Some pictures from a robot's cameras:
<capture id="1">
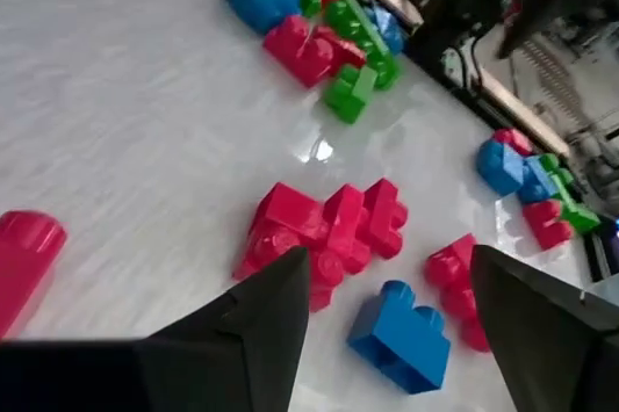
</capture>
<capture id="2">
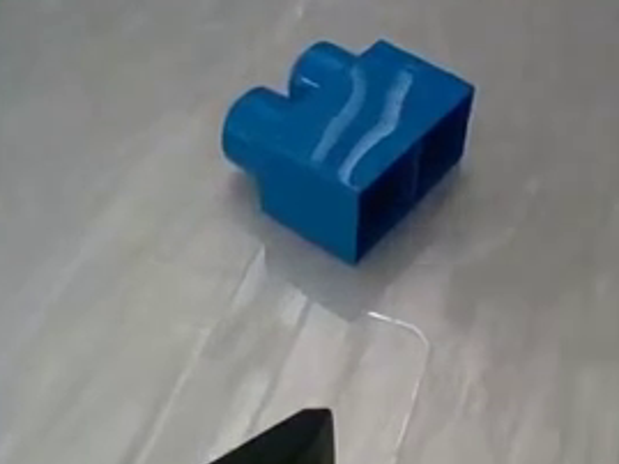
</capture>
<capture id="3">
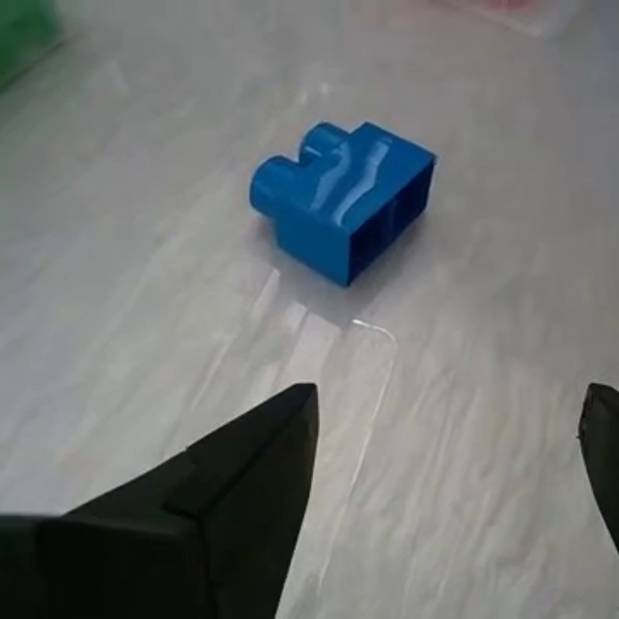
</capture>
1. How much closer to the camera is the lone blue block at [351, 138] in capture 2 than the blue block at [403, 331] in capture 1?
1.7 inches
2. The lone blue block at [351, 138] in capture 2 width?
2.7 inches
